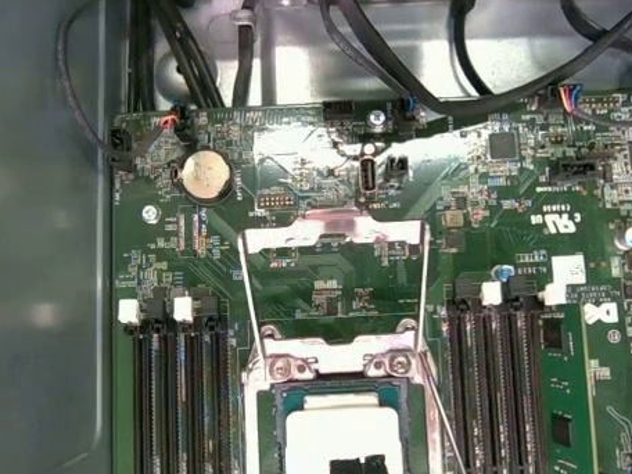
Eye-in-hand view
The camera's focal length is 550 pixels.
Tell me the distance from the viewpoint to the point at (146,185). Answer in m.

0.229 metres

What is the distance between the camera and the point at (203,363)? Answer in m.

0.215 metres

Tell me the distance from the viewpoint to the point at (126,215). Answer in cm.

22.7 centimetres

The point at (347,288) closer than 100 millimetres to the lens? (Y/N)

N

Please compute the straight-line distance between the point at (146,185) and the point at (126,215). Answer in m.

0.015 metres

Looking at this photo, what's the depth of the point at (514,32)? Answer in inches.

9.8 inches

